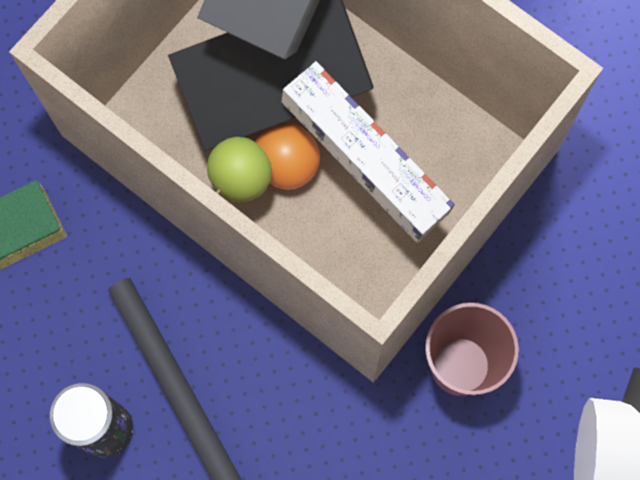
| the point at <315, 263> or the can seen at <91, 420> in front | the can seen at <91, 420> |
| the box seen at <257, 79> / the point at <249, 191> distance | 0.4 feet |
| est. distance the can seen at <91, 420> to the cup seen at <471, 349> | 1.2 feet |
